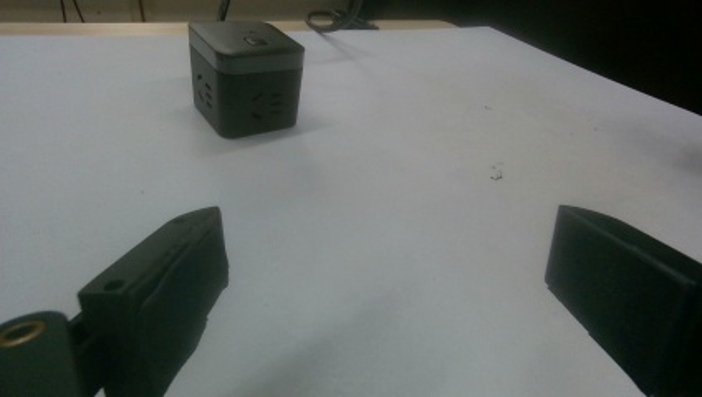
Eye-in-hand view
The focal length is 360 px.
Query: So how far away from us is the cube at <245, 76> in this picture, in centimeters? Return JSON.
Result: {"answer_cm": 21.6}
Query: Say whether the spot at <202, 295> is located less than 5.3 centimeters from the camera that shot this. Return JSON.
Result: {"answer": false}
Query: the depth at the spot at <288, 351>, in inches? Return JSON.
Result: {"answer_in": 5.4}
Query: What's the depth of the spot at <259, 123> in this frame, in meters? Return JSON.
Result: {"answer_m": 0.242}
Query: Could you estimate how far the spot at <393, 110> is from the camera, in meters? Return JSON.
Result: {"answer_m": 0.319}
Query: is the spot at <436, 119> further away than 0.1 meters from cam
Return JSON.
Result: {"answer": true}
